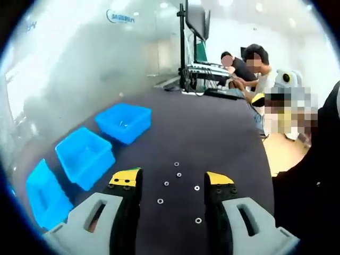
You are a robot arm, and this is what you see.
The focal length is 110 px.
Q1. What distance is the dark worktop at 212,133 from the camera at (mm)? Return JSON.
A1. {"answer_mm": 304}

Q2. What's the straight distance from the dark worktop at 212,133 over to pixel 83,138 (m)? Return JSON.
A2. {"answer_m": 0.369}

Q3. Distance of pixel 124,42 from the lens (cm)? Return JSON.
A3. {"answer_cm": 51.1}

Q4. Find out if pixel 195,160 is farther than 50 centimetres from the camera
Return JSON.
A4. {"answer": false}

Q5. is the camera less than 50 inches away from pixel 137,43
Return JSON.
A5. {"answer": true}

